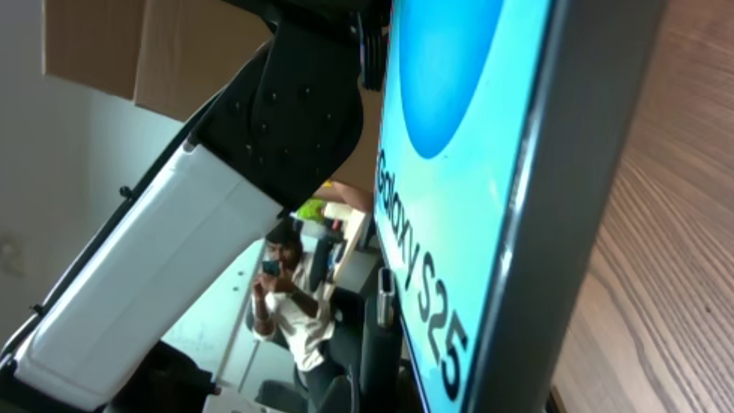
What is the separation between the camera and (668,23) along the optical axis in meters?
0.536

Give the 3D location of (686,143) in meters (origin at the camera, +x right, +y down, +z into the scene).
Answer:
(0.308, -0.060, 0.460)

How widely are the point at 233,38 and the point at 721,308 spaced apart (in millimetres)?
700

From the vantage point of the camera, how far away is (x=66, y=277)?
25.9cm

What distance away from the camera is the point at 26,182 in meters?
2.856

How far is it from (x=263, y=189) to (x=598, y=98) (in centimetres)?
20.3

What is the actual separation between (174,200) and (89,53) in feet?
2.264

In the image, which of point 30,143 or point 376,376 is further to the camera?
point 30,143

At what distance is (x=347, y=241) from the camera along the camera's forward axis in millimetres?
2302

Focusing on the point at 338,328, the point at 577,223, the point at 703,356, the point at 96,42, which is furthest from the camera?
the point at 338,328

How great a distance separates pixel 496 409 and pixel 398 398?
42mm

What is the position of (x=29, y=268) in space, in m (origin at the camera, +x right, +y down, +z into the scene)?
(-2.091, 0.384, 3.023)

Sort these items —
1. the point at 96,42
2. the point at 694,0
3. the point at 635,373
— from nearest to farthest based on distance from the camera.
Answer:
the point at 635,373
the point at 694,0
the point at 96,42

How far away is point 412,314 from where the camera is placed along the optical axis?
0.214 ft

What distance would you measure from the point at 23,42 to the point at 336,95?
123.31 inches

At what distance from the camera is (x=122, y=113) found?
2.802 m

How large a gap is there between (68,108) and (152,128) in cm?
44.8

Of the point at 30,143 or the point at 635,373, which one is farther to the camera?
the point at 30,143

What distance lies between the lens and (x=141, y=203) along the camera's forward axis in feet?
0.758

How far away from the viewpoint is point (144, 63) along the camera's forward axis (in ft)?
2.540

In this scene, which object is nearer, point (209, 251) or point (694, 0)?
point (209, 251)

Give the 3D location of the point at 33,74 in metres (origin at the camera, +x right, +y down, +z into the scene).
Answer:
(-1.806, -0.715, 2.678)

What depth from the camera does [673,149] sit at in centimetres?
47.4
